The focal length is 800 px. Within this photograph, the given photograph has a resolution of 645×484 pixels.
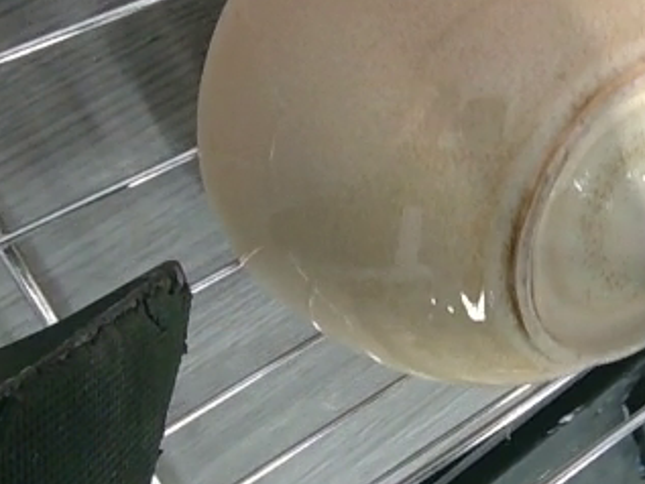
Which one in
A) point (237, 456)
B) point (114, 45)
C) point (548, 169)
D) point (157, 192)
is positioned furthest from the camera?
point (237, 456)

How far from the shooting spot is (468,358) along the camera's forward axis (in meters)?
0.13

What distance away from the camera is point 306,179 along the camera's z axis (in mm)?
125

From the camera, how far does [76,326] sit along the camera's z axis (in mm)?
119

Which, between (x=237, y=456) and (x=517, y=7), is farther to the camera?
(x=237, y=456)

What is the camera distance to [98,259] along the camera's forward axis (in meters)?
0.19

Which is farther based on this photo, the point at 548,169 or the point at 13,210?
the point at 13,210

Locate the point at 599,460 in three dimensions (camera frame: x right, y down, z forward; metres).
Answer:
(0.118, 0.094, 0.334)

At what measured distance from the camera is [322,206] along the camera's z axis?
0.12 meters

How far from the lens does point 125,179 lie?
0.614 feet

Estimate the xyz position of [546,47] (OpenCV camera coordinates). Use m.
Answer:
(0.033, -0.029, 0.114)

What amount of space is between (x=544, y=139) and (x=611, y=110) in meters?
0.01

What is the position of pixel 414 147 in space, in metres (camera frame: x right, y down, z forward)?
(0.013, -0.014, 0.117)

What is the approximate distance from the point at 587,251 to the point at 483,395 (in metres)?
0.17

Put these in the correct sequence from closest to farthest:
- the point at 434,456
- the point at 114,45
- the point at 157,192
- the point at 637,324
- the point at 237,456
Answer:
the point at 637,324
the point at 114,45
the point at 157,192
the point at 237,456
the point at 434,456

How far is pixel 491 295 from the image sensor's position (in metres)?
0.12

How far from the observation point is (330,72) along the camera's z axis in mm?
123

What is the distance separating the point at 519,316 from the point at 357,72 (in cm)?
4.5

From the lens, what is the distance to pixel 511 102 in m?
0.11

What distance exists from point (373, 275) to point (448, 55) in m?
0.04

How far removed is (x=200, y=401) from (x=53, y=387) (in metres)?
0.13

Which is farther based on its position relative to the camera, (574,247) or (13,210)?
(13,210)

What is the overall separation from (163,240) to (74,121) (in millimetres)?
37
